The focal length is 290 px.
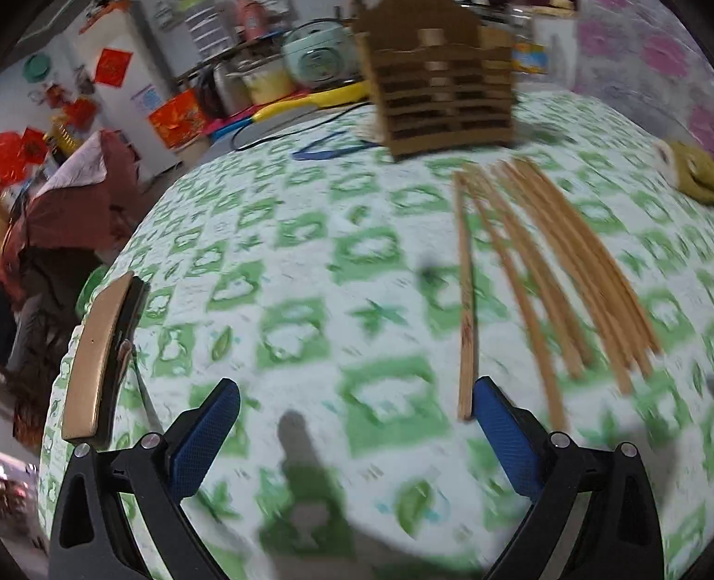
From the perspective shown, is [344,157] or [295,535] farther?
[344,157]

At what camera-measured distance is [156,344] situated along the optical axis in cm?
17.4

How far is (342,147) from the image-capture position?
310 millimetres

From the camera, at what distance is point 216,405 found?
3.43 inches

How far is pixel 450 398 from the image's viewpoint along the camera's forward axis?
0.373 ft

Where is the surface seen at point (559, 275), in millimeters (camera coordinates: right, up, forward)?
(121, 10, 139)

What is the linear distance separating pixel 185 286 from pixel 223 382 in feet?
0.487

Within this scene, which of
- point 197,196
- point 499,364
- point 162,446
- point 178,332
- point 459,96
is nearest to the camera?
point 162,446

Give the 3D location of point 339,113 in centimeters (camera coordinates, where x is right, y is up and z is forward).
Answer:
(-3.2, 32.0, 44.4)

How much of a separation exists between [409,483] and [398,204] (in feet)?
0.611

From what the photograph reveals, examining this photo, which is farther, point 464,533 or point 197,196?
point 197,196

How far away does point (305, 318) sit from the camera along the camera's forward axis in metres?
0.160

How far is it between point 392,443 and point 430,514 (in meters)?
0.036

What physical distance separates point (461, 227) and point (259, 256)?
0.489 ft

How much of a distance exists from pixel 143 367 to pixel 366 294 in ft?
0.567

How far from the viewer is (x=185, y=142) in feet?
4.779

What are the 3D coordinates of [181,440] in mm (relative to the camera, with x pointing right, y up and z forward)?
(-52, -44, 64)

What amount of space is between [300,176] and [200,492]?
0.286m

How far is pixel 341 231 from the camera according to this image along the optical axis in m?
0.204

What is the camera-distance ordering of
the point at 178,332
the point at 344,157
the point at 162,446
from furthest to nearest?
the point at 344,157 → the point at 178,332 → the point at 162,446

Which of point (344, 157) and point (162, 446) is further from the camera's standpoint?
point (344, 157)

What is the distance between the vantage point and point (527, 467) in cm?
5.9

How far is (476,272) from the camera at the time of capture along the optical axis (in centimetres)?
15.5
